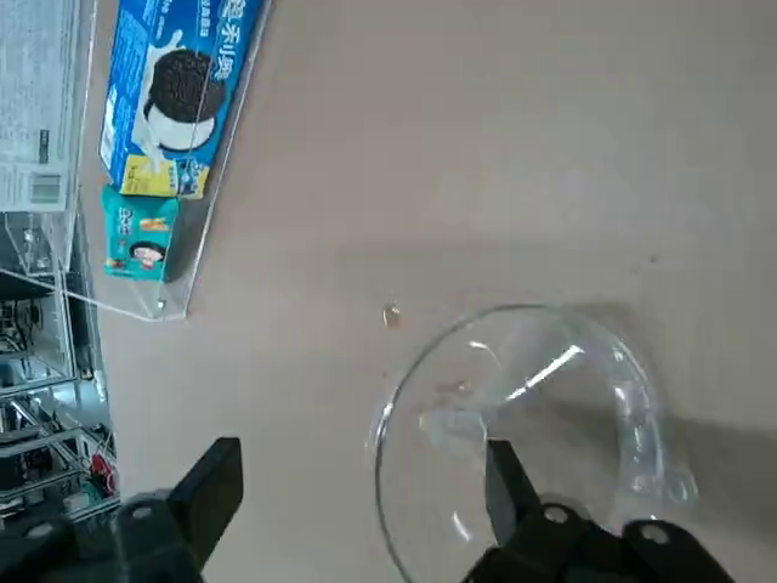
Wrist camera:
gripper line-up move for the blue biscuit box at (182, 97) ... 137 millimeters left / 165 millimeters up
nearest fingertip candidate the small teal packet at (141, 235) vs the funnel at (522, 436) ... the funnel
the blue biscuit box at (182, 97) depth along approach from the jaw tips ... 183 millimeters
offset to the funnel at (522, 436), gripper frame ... 69 millimeters right / 23 millimeters down / 65 millimeters forward
